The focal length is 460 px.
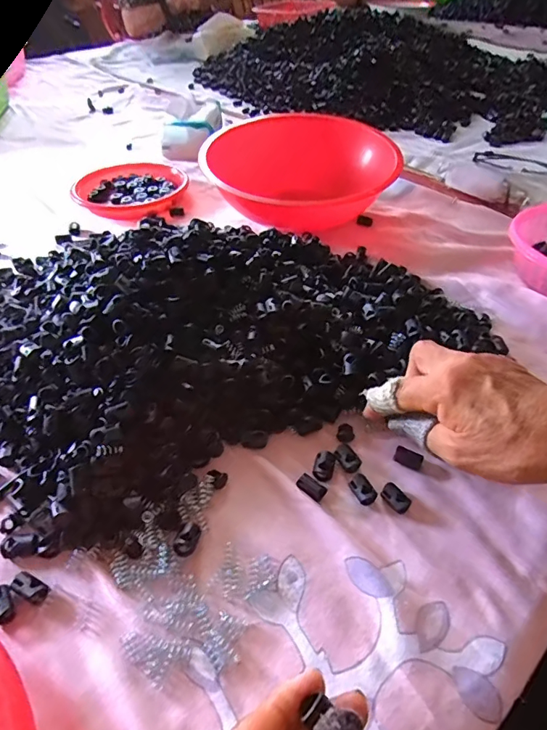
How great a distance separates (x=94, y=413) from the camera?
1.037 ft

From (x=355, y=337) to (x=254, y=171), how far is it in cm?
38.2

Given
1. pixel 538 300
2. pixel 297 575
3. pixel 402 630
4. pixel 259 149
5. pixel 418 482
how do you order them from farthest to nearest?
pixel 259 149, pixel 538 300, pixel 418 482, pixel 297 575, pixel 402 630

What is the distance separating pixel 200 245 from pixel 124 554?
0.268 m

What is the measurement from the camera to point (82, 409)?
315 millimetres

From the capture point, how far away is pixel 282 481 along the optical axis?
319 millimetres

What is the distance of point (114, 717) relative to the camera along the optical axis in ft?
0.739

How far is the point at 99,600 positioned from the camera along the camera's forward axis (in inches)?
10.55

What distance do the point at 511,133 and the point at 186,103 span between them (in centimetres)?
60.5

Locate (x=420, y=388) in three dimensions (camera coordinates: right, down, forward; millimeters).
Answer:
(92, 15, 289)

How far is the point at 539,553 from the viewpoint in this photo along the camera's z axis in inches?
11.25

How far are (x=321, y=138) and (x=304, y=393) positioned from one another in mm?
443

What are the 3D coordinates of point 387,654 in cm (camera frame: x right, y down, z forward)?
(6.1, 15.5, 24.7)

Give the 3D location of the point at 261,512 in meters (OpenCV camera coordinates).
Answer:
(-0.008, 0.097, 0.304)

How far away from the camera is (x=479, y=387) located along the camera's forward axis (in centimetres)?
27.0

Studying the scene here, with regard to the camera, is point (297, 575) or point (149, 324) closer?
point (297, 575)

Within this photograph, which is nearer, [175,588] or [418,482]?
[175,588]

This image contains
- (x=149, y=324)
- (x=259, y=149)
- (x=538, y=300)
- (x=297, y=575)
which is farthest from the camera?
(x=259, y=149)

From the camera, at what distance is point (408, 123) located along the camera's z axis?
910mm

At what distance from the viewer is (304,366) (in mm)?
374

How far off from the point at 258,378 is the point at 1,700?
233mm

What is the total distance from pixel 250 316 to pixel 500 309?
0.257 metres

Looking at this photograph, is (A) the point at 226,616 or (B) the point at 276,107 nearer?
(A) the point at 226,616
